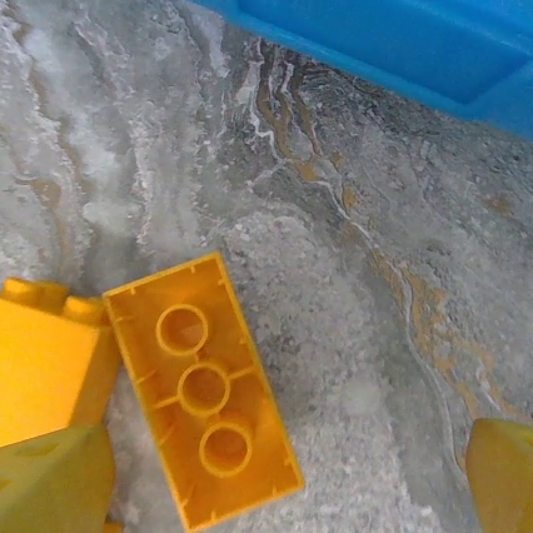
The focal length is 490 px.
> Which of the small orange lego at pixel <190, 357> or the orange-yellow brick at pixel <31, 363> could be slid right, as the camera sees it, without getting any closer to the other?
The small orange lego.
> Which half of the photo would a careless crop have to discard to lose the orange-yellow brick at pixel <31, 363>, right or left?
Left.
